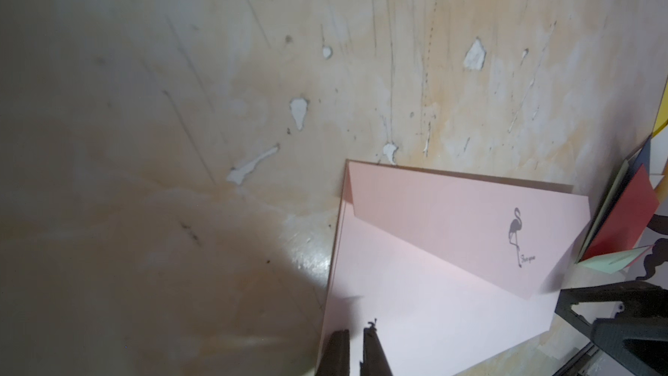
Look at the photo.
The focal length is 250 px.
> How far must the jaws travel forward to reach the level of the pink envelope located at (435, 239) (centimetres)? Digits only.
3.3
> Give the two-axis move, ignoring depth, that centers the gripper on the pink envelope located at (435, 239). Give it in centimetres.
right: 3.9, up: 2.2
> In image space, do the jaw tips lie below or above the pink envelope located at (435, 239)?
below
